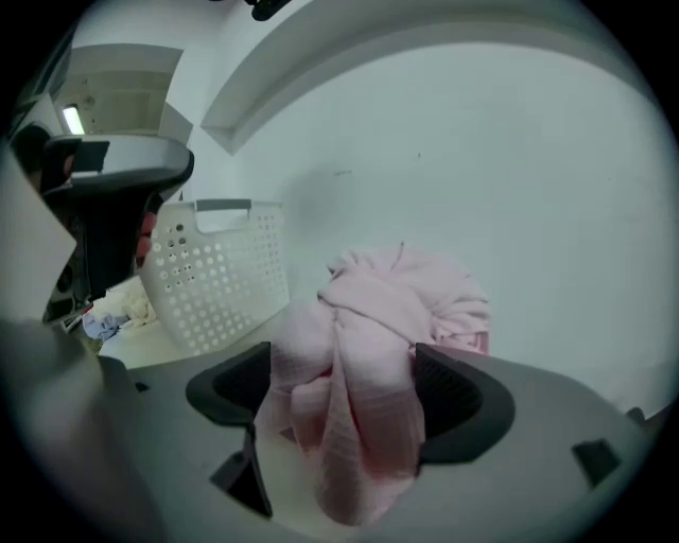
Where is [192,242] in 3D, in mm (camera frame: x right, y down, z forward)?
(-185, -34, 159)

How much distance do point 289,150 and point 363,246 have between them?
14.19 inches

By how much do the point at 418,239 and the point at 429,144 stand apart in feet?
0.59

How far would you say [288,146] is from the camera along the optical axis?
39.3 cm

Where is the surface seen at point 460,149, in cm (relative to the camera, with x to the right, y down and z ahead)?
(21.3, -21.0, 20.1)

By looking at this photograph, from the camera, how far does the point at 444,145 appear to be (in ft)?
0.70

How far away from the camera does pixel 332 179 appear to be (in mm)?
352

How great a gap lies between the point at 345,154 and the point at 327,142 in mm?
65

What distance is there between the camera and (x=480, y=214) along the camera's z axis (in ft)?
0.71

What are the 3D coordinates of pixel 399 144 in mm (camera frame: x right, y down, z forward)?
(117, -241, 255)

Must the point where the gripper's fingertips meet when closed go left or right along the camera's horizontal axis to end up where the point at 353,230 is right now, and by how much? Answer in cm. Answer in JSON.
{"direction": "right", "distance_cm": 4.0}

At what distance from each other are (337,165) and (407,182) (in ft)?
0.55

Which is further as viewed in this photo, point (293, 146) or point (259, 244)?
point (293, 146)

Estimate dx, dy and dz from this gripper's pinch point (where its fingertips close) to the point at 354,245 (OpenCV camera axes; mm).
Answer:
(43, -108, 262)

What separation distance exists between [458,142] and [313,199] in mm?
343

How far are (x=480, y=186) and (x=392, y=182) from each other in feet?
0.53

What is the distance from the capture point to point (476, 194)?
0.21 m

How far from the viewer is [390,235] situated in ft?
1.04

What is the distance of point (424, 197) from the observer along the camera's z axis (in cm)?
26.3

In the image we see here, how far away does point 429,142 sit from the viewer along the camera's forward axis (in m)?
0.23

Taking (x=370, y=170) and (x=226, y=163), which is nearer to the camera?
(x=370, y=170)

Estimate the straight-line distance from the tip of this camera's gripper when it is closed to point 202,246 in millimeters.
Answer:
204

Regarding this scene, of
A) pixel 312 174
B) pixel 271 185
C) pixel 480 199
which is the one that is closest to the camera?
pixel 480 199

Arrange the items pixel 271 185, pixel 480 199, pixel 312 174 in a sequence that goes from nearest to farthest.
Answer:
pixel 480 199 < pixel 312 174 < pixel 271 185

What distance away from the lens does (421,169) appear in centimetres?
25.0

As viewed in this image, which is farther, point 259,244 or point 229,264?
point 259,244
